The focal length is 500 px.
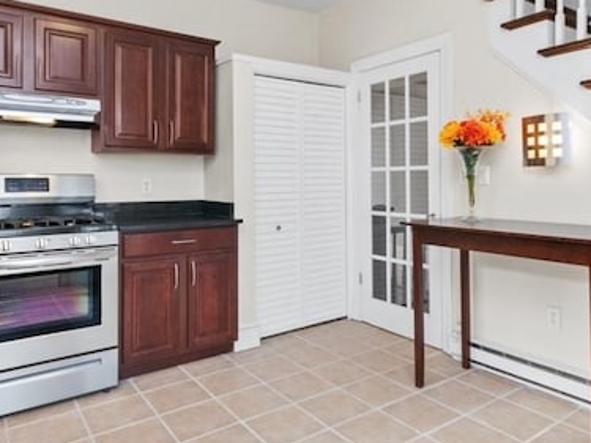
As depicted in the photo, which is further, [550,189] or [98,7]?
[98,7]

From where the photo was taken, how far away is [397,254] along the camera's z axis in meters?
3.76

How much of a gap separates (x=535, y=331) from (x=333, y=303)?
5.29 feet

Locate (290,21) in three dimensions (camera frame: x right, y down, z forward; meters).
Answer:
(-0.04, -1.80, 4.32)

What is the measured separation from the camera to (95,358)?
287cm

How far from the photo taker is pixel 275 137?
365 cm

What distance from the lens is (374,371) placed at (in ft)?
10.3

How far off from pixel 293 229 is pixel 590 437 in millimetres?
2224

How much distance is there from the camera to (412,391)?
9.31ft

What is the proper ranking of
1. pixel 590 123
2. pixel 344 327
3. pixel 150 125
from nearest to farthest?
pixel 590 123 < pixel 150 125 < pixel 344 327

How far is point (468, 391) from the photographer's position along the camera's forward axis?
9.31 feet

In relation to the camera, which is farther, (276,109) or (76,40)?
(276,109)

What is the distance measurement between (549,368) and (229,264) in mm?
2043

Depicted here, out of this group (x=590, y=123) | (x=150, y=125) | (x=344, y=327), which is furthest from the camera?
(x=344, y=327)

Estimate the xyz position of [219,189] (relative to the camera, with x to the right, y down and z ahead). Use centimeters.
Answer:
(-55, -24, 364)

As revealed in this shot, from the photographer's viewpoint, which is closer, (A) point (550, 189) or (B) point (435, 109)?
(A) point (550, 189)

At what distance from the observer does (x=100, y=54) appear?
306 centimetres

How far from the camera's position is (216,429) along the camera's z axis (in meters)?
2.47

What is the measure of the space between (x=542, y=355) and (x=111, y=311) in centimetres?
250

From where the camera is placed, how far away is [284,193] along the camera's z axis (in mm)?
3744

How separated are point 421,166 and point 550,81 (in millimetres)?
1052

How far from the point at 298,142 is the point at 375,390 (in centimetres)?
186

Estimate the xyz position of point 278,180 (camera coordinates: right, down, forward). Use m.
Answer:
(-0.13, -0.31, 3.70)
